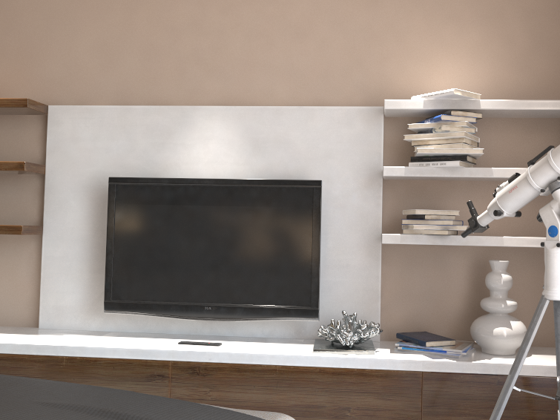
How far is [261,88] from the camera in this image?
11.4ft

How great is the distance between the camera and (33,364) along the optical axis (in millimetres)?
3164

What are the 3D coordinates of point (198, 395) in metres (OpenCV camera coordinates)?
(-0.37, 0.84, 3.02)

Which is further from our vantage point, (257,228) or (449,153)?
(257,228)

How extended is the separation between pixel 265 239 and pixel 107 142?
1.03 m

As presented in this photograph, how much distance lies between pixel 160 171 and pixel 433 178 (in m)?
1.43

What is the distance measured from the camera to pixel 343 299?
131 inches

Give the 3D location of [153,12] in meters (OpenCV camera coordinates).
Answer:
(-0.69, -1.07, 3.60)

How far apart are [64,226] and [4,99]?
0.72m

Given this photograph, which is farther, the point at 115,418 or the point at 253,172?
the point at 253,172

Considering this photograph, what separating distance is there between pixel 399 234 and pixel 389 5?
3.99ft

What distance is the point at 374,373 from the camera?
2889mm

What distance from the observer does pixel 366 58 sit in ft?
11.1

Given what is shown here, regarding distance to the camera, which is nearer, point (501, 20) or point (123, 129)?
point (501, 20)

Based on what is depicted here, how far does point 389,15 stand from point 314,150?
0.81 meters

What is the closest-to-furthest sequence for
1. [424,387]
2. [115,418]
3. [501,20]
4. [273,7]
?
[115,418], [424,387], [501,20], [273,7]

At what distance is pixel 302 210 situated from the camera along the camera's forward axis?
3.23 metres

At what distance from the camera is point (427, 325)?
10.8 ft

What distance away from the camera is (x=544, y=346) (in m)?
3.19

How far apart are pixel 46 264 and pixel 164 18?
4.82 ft

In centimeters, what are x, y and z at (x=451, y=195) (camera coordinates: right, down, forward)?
(88, -7, 329)

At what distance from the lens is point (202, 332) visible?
136 inches

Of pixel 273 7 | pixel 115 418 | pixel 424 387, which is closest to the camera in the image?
pixel 115 418
